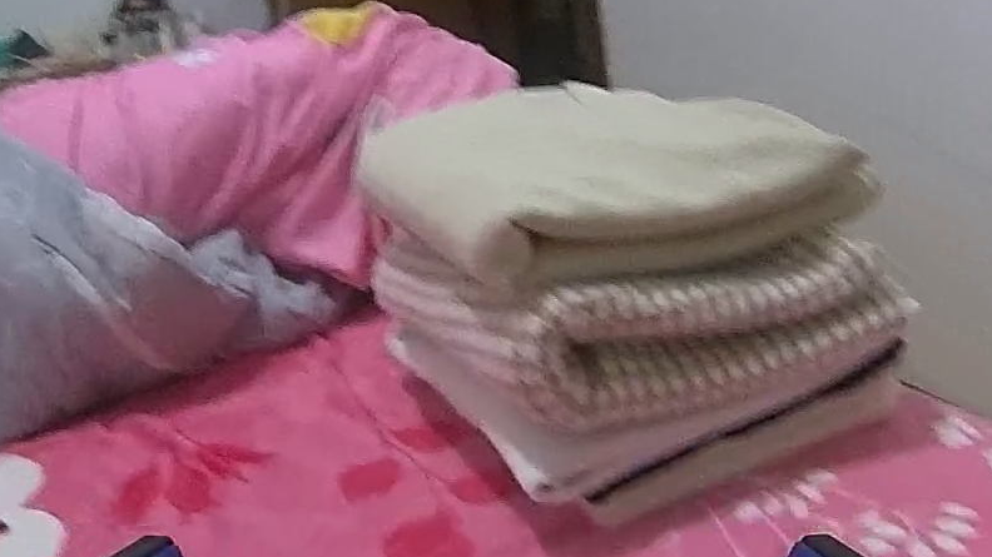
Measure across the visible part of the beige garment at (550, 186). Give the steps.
Physical span ≈ 26.9 cm
Opposite edges: (379, 209), (857, 147)
Apparent span = √((857 - 379)² + (209 - 147)²) = 482 px
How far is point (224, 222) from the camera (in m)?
0.80
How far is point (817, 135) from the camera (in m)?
0.49
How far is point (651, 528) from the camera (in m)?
0.47
